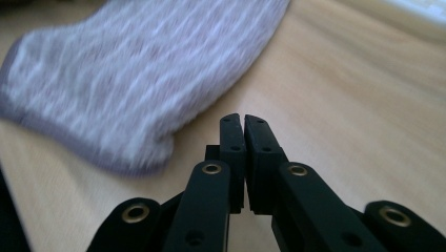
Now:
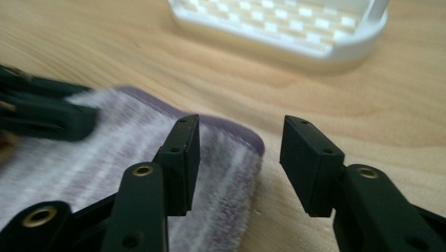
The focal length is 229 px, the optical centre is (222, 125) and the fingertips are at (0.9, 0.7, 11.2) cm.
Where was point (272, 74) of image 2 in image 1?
[386, 31]
